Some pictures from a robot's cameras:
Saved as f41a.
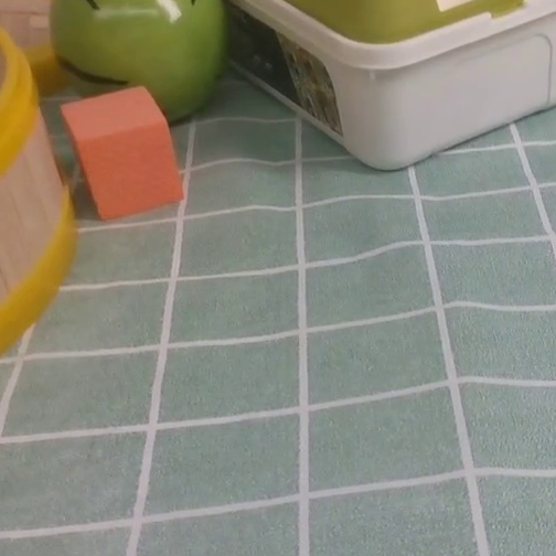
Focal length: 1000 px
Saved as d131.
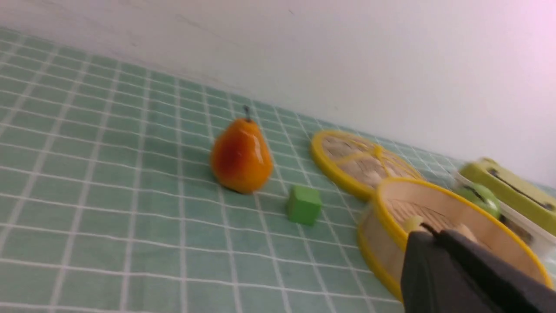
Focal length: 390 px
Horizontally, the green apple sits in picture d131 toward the right.
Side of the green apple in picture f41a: left.
